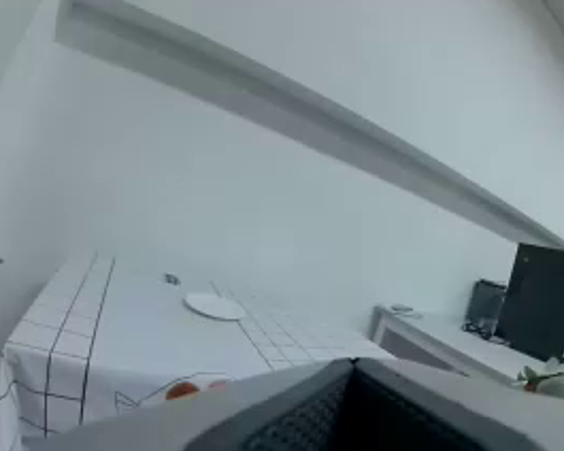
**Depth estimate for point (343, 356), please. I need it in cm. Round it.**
That's 72 cm.

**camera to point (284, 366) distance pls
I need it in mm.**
Maybe 588 mm.

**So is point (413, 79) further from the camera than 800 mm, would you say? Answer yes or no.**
yes

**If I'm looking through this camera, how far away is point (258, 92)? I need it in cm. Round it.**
That's 113 cm.

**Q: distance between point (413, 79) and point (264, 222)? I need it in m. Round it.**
0.86 m or so.

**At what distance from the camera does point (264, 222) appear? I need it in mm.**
Somewhere near 1205 mm.

